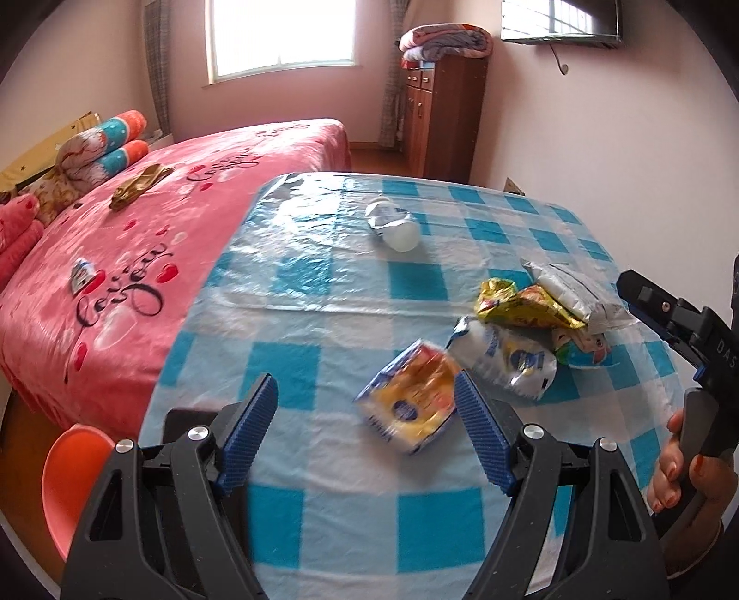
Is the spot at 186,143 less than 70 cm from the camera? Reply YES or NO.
NO
